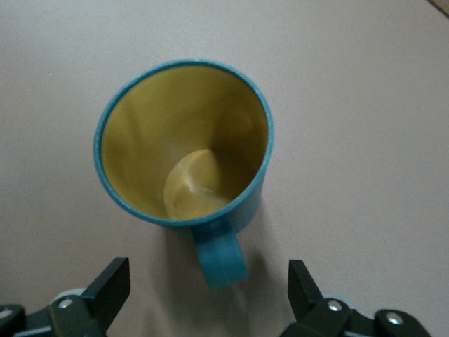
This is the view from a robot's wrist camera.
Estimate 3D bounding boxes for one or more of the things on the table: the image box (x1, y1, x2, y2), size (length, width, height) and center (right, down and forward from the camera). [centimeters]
- blue mug: [93, 59, 274, 289], [9.5, 7.8, 9.9], [-1.7, 1.0, 16.2] cm

